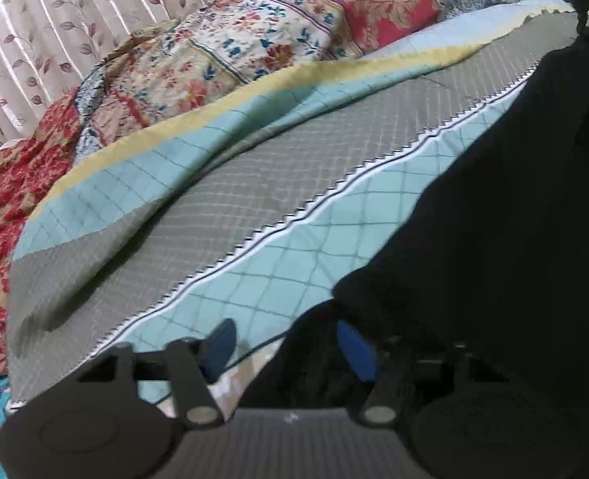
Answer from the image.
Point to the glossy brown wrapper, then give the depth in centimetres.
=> Not in view
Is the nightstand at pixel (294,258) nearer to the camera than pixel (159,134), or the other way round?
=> Not in the image
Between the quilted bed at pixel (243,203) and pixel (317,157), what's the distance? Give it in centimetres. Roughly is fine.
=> 7
